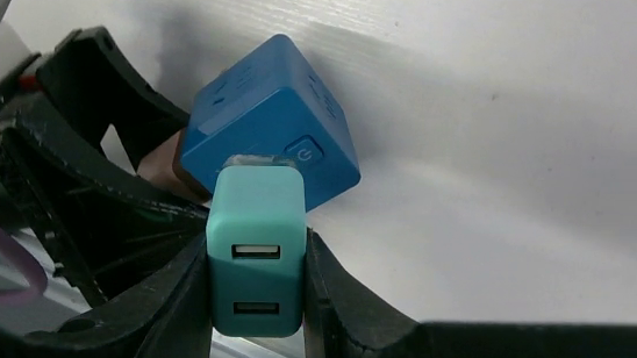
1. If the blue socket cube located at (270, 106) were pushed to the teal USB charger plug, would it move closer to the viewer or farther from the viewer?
closer
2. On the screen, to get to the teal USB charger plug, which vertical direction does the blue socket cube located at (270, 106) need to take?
down
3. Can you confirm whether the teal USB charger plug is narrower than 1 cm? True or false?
false
